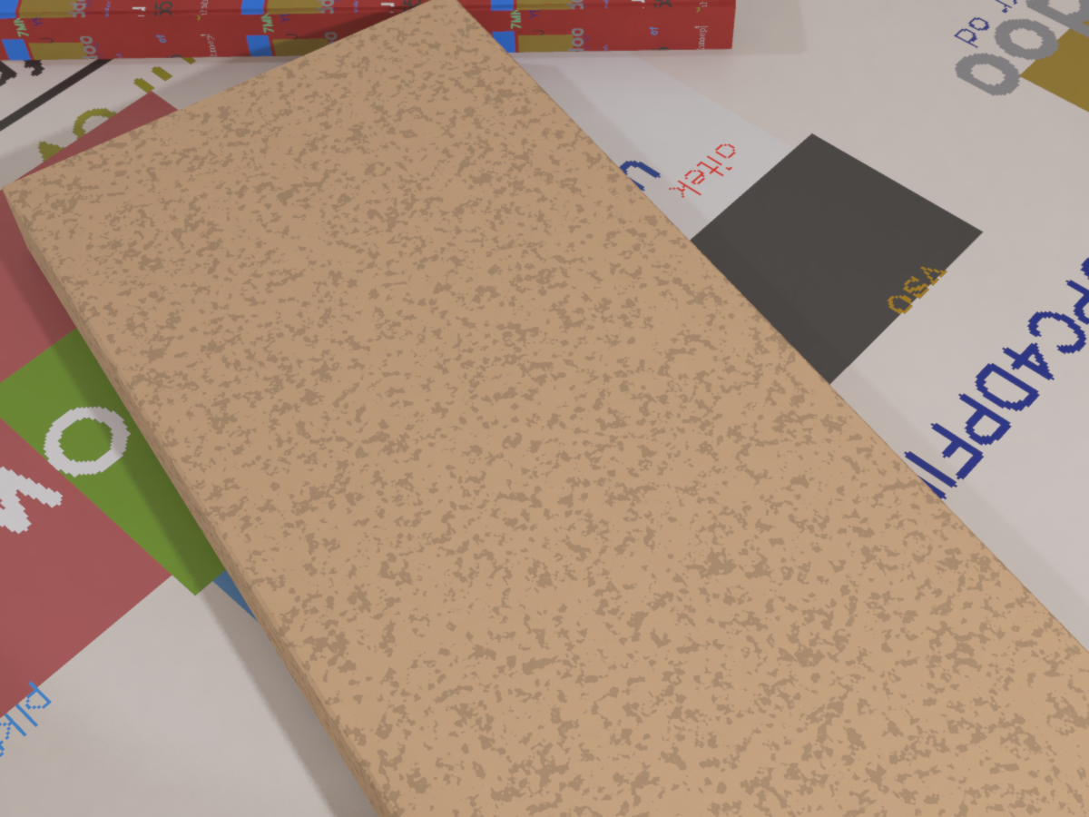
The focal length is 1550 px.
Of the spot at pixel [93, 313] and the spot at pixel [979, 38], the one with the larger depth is the spot at pixel [979, 38].
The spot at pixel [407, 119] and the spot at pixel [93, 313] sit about 8.6 cm from each other.
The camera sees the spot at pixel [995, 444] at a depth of 32.9 cm.
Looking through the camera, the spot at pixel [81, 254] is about 33.7 cm away.
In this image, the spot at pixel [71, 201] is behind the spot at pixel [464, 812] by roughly 8.6 cm.
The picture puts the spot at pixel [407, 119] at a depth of 36.0 cm.
